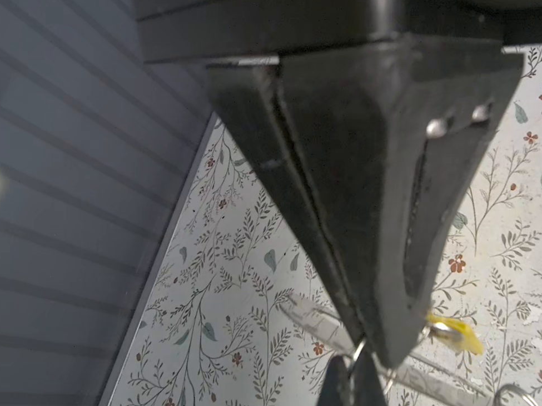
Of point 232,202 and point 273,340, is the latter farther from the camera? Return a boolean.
false

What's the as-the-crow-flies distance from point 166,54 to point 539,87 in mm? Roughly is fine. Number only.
481

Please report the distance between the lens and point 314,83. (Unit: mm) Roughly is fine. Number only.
54

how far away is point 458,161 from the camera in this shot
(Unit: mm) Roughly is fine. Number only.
87

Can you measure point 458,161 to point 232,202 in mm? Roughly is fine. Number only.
544

